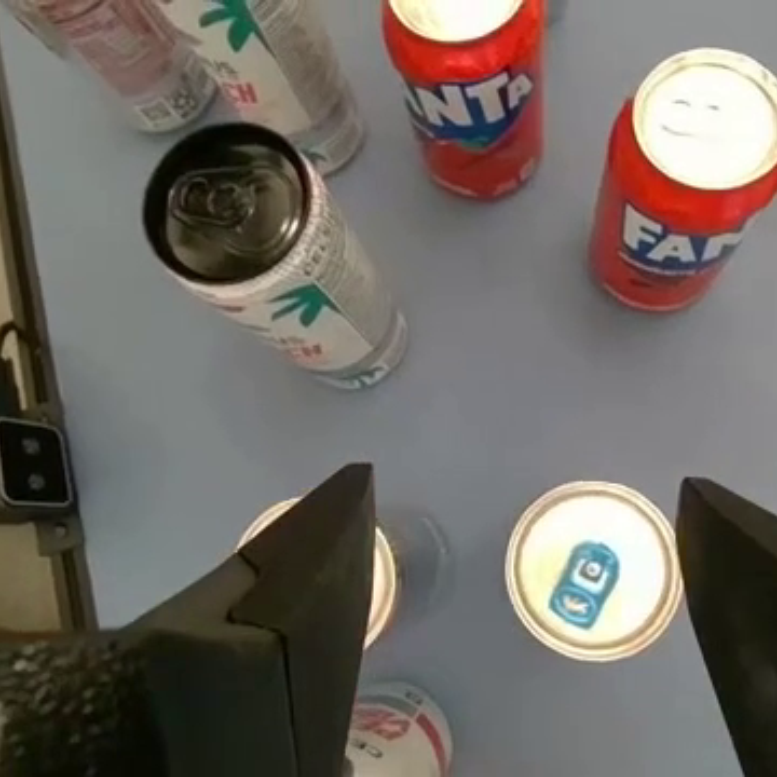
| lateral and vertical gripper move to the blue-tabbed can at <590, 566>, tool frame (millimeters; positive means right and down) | (26, 64) |
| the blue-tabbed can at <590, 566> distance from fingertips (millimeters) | 105 |
